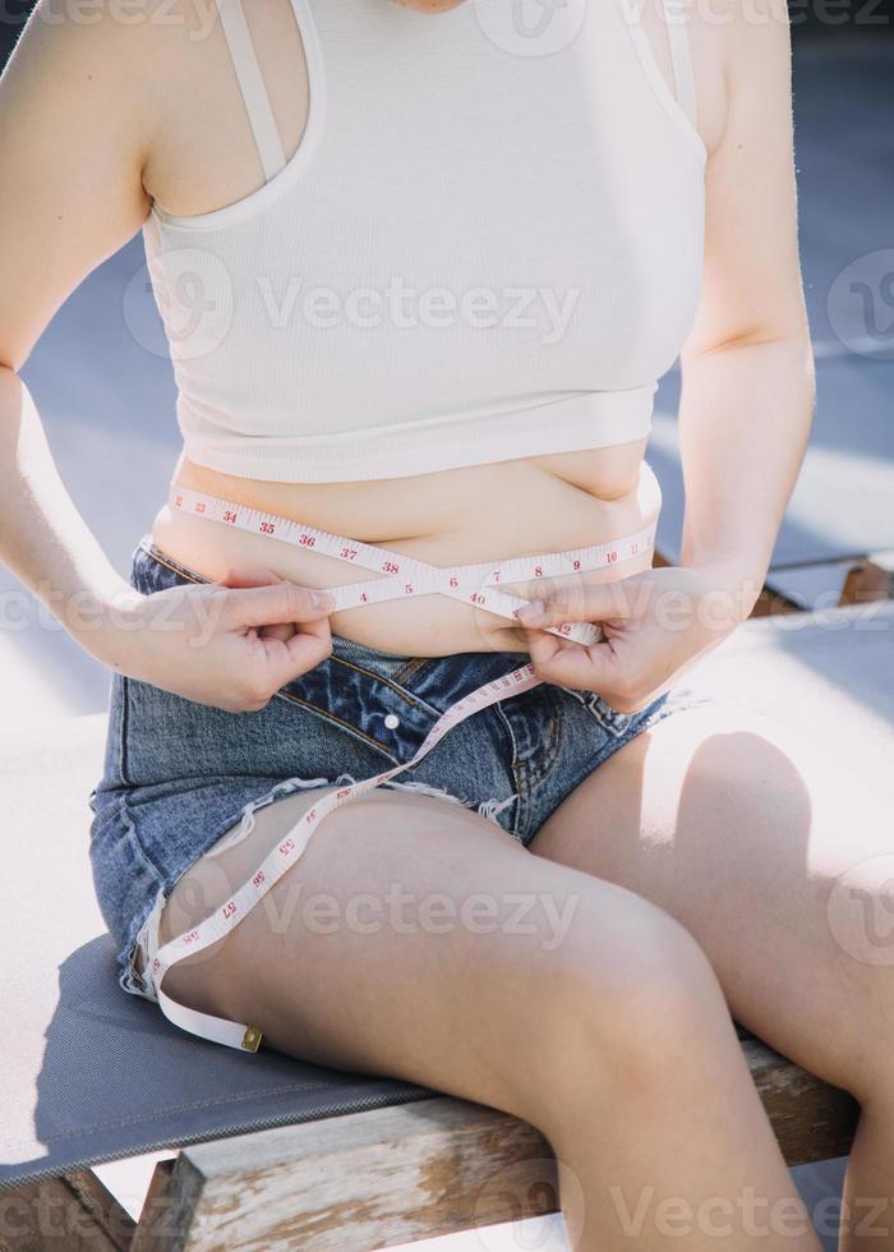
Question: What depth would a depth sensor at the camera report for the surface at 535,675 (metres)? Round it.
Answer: 1.5 m

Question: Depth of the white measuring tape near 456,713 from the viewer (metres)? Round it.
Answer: 1.5 m

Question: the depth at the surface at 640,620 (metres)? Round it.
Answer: 1.5 m

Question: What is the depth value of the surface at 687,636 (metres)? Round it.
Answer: 1.5 m

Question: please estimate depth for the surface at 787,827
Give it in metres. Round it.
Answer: 1.5 m

